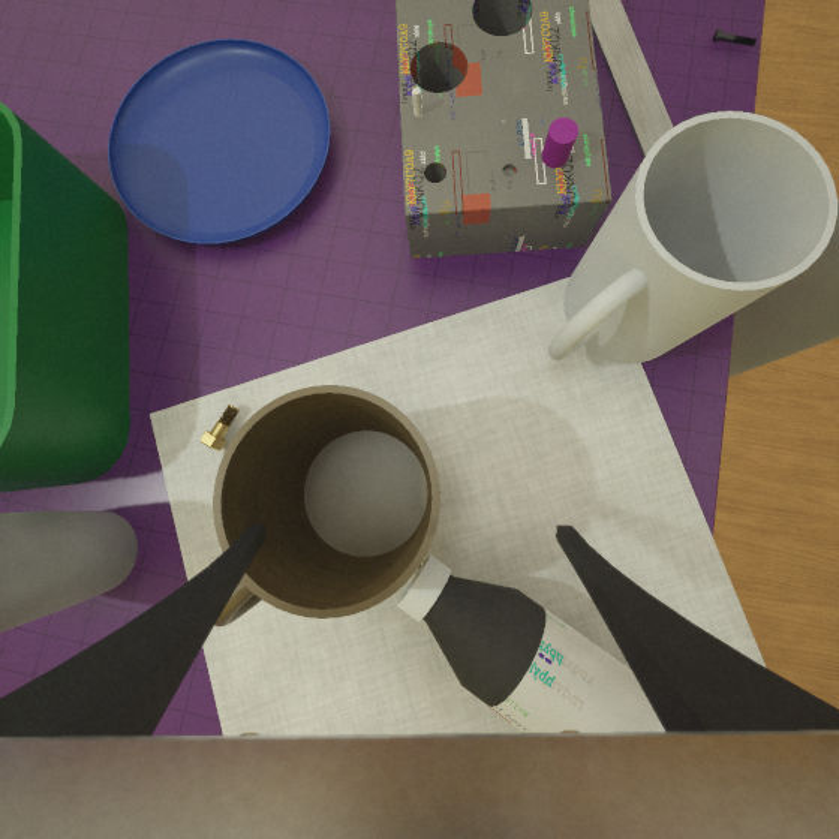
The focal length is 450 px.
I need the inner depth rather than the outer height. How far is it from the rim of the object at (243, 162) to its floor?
About 0.9 cm.
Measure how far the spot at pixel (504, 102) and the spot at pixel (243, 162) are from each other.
About 17.1 cm.
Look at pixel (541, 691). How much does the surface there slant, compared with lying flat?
About 2 deg.
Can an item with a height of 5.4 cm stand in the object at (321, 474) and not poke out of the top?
Yes.
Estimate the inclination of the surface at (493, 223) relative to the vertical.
About 0 deg.
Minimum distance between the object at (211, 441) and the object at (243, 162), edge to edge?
About 10.2 cm.
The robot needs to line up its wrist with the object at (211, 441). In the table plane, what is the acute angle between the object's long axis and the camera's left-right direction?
About 60 deg.
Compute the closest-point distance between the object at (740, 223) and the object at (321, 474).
About 7.6 cm.
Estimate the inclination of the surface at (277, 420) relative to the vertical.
About 1 deg.
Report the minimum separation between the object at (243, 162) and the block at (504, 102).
About 4.7 cm.
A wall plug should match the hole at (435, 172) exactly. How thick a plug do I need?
About 1.2 cm.
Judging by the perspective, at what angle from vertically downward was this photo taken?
About 9 deg.
